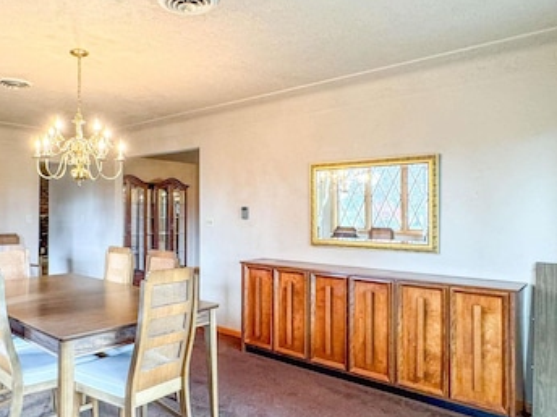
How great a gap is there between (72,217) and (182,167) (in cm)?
204

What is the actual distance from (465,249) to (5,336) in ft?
10.2

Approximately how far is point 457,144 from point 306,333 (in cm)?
186

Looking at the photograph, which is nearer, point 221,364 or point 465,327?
point 465,327

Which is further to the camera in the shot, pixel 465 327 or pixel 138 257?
pixel 138 257

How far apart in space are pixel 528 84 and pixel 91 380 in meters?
3.34

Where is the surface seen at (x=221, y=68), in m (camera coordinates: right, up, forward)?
(-0.47, 1.06, 3.62)

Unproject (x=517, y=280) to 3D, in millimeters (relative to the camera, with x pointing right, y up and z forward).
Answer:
(1583, -506, 3432)

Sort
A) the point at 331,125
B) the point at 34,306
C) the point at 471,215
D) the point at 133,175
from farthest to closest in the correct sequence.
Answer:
the point at 133,175, the point at 331,125, the point at 471,215, the point at 34,306

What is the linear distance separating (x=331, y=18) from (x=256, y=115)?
6.79 ft

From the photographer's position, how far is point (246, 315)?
431cm

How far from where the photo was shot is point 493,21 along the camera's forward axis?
9.96 ft

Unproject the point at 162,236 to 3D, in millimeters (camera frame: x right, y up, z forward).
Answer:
(-1723, -422, 6612)

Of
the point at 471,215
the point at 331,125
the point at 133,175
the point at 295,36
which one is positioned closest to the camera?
the point at 295,36

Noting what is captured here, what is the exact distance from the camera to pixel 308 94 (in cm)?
446

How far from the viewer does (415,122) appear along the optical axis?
391 cm

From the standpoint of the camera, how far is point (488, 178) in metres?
3.59

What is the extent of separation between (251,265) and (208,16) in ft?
7.39

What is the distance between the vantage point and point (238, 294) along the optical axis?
16.0 ft

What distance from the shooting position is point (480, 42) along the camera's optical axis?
132 inches

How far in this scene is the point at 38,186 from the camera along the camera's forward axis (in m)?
5.80

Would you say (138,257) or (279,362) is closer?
(279,362)

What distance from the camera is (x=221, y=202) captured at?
5098 millimetres
